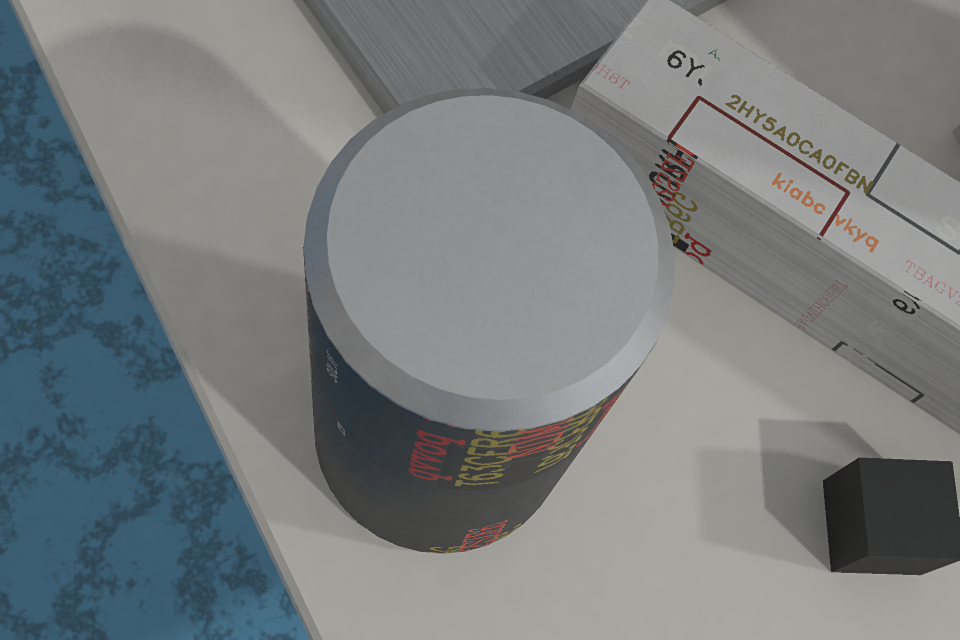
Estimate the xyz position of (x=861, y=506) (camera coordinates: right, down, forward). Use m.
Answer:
(0.096, 0.047, 0.306)

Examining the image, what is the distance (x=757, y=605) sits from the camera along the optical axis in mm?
318

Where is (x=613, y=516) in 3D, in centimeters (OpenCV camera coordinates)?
(3.5, 5.2, 32.2)

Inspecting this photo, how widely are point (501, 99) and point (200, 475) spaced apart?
2.570 feet

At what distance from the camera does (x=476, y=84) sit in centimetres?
35.1

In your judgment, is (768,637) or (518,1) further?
(518,1)

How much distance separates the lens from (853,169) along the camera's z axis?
1.034 ft

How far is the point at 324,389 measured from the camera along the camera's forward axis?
23.9 centimetres

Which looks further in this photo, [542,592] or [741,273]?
[741,273]

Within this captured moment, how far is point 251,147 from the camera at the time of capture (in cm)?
34.9

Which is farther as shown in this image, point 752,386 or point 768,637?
point 752,386

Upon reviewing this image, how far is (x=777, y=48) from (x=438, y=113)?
197mm

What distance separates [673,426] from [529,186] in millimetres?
135

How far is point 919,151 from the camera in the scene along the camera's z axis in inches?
14.71

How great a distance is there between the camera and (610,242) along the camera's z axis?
8.43 inches

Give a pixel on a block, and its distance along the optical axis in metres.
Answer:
[892, 516], 0.304 metres

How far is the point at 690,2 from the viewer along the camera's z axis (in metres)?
0.370
